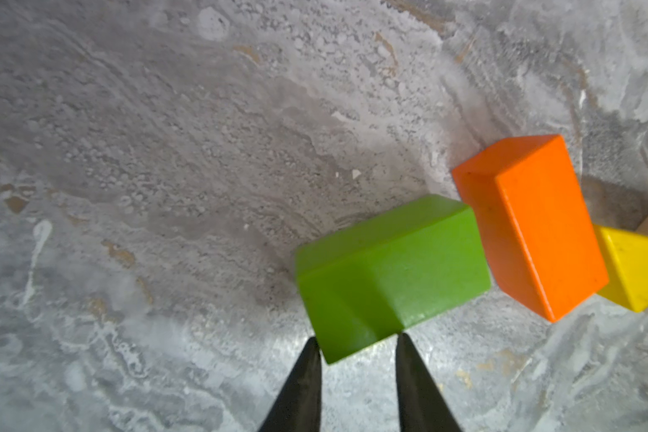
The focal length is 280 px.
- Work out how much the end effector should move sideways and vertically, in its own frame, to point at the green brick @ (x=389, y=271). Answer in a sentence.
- To line the gripper up with the green brick @ (x=389, y=271) in its own frame, it should move 1.0 centimeters right and 2.6 centimeters up.
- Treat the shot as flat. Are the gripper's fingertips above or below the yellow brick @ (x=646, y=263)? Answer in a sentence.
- In the shot, the gripper's fingertips are below the yellow brick @ (x=646, y=263).
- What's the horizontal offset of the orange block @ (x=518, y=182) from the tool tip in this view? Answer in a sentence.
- The left/right gap between the gripper fingers and the orange block @ (x=518, y=182) measures 5.3 centimeters right.
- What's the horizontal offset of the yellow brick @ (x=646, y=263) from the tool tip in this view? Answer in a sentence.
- The left/right gap between the gripper fingers and the yellow brick @ (x=646, y=263) measures 11.2 centimeters right.
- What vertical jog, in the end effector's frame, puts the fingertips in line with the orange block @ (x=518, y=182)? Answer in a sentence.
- In the gripper's own frame, the vertical correction needed to align with the orange block @ (x=518, y=182) is 4.7 centimeters up.
